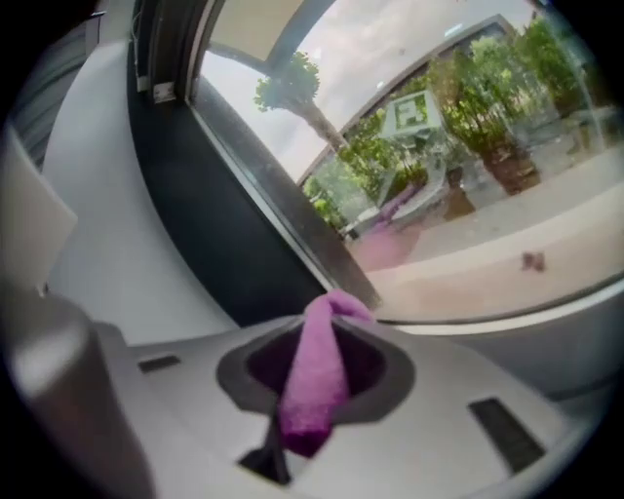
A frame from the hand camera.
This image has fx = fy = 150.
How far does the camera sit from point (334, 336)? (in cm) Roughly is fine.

10 centimeters

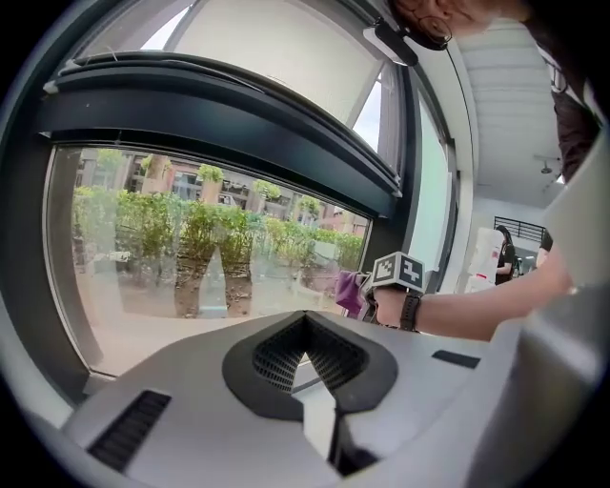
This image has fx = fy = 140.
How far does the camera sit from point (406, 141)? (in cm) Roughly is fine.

34 centimeters

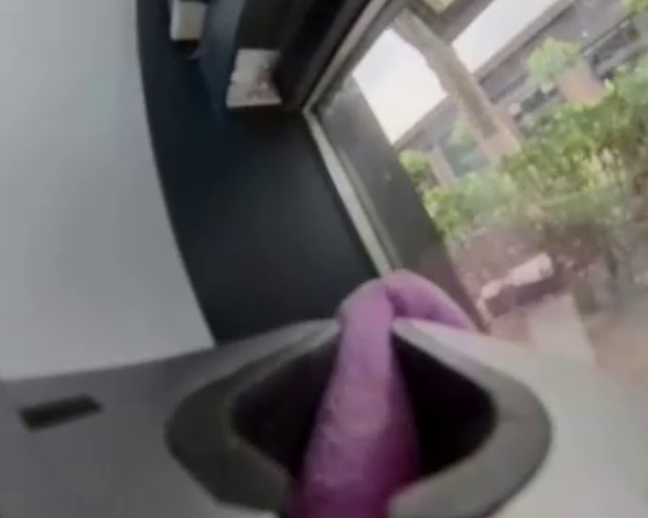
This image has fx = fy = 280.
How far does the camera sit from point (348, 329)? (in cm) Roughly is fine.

11 centimeters

